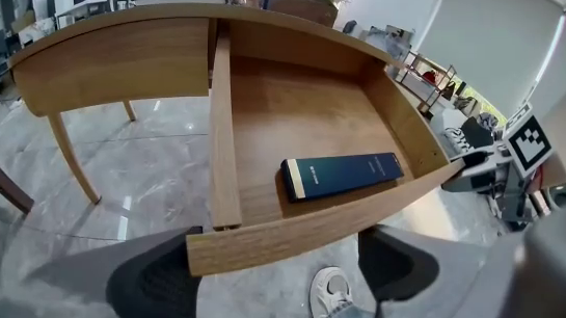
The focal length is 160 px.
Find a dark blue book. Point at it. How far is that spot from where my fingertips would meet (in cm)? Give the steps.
Where the fingertips would meet: pixel (289, 219), depth ≈ 11.0 cm
Dark blue book: pixel (343, 176), depth ≈ 15.6 cm
Ahead = object depth - fingertip depth = 15.6 - 11.0 = 4.6 cm
Right of the fingertips ≈ 5.9 cm
Down from the fingertips ≈ -2.3 cm
Straight-line distance = √(ahead² + right² + down²) = √(4.6² + 5.9² + (-2.3)²) = 7.8 cm
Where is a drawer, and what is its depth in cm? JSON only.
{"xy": [296, 103], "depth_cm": 23.1}
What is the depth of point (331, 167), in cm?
15.7
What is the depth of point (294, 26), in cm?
16.1
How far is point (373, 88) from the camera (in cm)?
31.0
